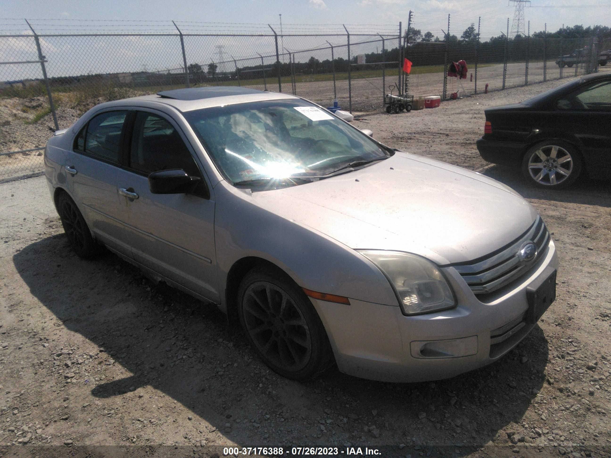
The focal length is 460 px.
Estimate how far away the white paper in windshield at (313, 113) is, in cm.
392.8
